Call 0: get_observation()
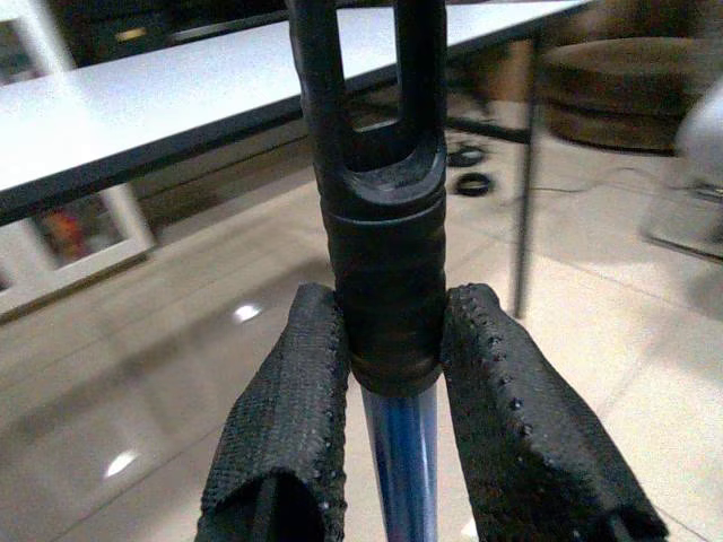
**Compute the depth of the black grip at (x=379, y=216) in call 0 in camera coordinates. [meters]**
Roughly 0.077 meters

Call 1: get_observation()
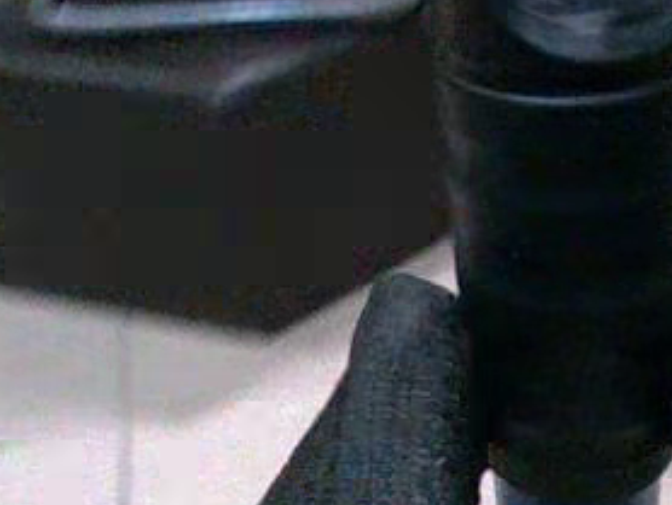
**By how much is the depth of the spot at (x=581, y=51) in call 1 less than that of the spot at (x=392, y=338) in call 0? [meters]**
0.025 meters

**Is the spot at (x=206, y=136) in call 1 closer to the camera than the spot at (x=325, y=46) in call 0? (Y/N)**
N

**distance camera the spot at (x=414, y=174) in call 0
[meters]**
Roughly 0.079 meters

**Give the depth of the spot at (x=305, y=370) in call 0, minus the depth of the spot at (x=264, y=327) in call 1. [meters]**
-0.989 meters

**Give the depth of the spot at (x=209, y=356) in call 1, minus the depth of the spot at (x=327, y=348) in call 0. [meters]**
0.980 meters

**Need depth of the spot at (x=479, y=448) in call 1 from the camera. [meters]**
Roughly 0.079 meters

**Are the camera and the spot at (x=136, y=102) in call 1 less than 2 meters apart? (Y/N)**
Y

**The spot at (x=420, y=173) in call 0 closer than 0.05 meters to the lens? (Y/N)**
N

